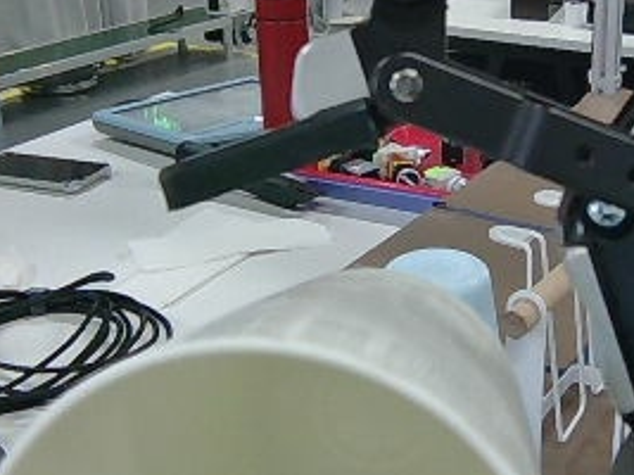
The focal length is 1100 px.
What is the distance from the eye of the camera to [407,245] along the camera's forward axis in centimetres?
98.8

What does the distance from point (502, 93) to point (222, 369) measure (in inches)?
3.12

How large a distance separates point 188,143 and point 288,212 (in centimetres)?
18.8

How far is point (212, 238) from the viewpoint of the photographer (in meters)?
1.217

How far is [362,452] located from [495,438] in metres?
0.070

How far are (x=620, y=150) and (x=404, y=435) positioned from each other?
7.6 cm

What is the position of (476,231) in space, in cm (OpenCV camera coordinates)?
(14.6, -0.5, 101.0)

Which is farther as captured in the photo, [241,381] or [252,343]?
[241,381]

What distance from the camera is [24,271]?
115.5cm

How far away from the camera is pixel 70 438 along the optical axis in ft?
0.589

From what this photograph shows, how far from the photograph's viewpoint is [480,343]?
19.8 cm

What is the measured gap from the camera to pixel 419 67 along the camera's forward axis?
17.2cm

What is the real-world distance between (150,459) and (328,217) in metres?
1.050

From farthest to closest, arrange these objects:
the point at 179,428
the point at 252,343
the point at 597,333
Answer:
the point at 179,428 → the point at 597,333 → the point at 252,343

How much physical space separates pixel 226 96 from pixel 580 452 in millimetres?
1035

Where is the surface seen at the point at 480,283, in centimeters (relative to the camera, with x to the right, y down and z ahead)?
(8.3, 2.4, 55.8)

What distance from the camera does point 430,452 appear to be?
211 millimetres

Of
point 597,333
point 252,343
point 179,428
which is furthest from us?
point 179,428

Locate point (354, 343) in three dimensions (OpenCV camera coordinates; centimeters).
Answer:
(0.5, 1.5, 15.7)

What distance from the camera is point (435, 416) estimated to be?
0.145 metres

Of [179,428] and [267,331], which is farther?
[179,428]

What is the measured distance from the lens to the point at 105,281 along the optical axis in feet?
3.691

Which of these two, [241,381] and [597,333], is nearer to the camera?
[597,333]
